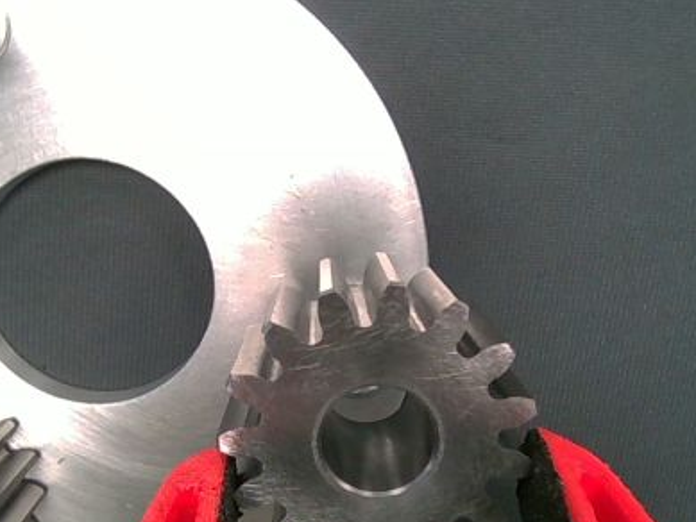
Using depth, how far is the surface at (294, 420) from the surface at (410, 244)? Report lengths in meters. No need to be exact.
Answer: 0.06 m.
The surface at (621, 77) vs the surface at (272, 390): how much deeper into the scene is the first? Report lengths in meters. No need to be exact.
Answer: 0.06 m.
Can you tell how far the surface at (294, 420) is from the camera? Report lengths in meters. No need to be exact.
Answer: 0.09 m.
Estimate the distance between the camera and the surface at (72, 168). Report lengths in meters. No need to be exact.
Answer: 0.14 m.
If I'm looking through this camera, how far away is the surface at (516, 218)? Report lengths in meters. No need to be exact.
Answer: 0.14 m.
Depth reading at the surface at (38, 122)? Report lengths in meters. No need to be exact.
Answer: 0.13 m.
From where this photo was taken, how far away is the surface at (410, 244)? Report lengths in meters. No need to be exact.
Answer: 0.14 m.
